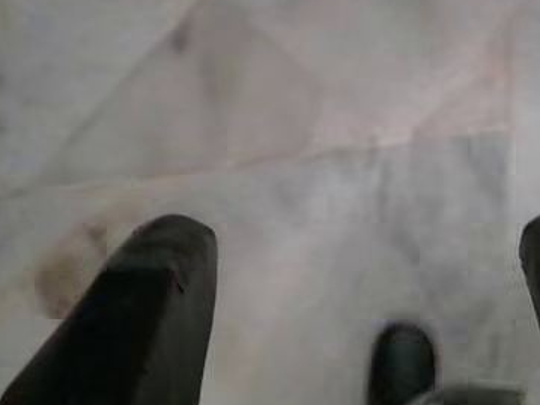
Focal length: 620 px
From the viewpoint of this photo, the spot at column 473, row 170 is 61.7 cm away.
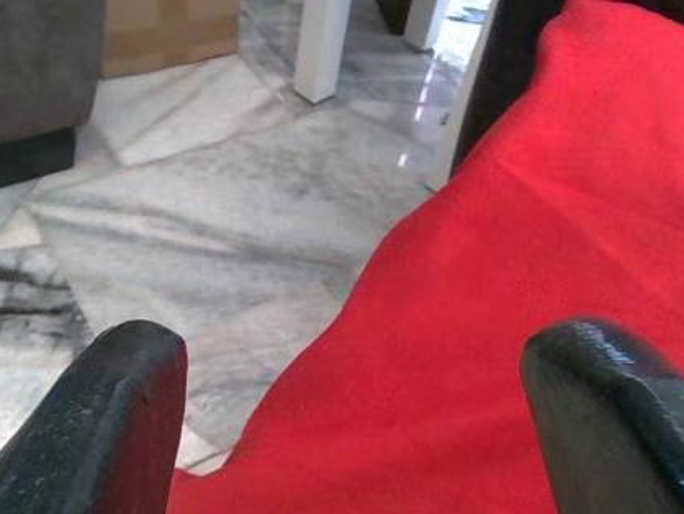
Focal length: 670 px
From the viewpoint of this photo, the spot at column 63, row 20 is 68.4 cm away.
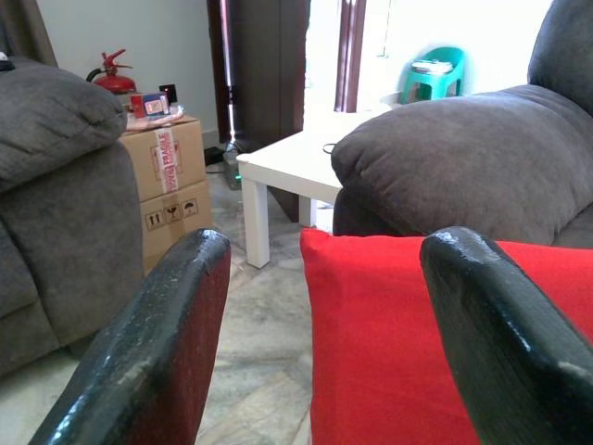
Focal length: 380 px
From the viewpoint of this photo, the spot at column 267, row 157 is 92.1 cm away.
